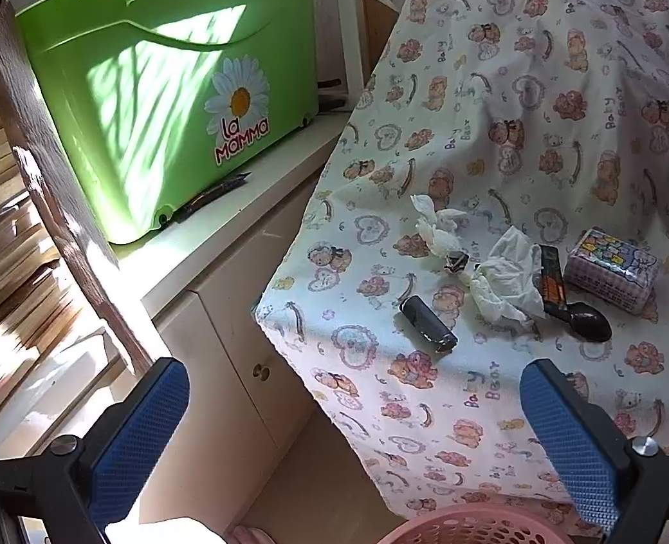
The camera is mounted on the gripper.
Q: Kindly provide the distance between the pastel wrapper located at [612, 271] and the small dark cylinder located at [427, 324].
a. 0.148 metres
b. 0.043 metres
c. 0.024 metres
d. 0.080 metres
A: a.
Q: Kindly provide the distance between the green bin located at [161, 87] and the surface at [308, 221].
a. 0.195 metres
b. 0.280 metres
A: a.
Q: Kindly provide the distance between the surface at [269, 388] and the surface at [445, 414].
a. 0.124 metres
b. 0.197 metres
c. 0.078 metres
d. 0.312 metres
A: d.
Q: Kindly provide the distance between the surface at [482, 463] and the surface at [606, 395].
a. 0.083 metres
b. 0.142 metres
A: b.
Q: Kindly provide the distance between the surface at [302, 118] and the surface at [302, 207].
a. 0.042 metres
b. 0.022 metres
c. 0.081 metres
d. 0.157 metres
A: d.
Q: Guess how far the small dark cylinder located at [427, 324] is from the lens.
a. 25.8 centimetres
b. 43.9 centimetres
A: a.
